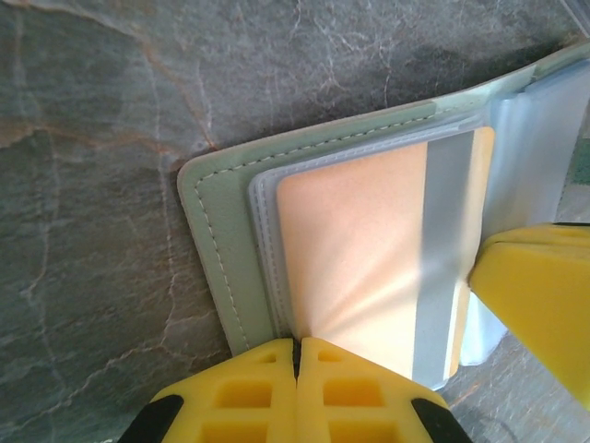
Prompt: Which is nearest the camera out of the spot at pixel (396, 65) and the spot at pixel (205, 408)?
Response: The spot at pixel (205, 408)

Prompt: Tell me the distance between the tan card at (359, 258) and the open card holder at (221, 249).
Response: Around 0.034 m

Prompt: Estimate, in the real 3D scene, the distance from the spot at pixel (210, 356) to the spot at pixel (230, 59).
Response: Around 0.065 m

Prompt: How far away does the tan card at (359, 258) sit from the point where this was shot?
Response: Around 0.088 m

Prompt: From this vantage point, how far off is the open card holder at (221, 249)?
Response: Around 0.075 m

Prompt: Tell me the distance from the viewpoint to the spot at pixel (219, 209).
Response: Around 0.072 m

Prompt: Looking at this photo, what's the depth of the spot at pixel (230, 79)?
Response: Around 0.067 m

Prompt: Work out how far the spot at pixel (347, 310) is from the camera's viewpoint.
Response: Around 0.093 m

